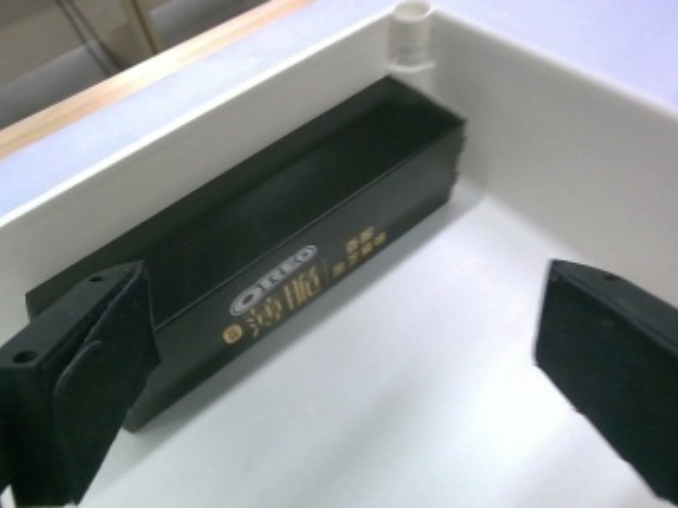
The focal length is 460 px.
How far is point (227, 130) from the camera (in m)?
0.189
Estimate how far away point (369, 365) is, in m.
0.196
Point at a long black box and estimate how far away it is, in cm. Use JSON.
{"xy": [278, 227], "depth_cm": 17.6}
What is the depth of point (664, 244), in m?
0.171
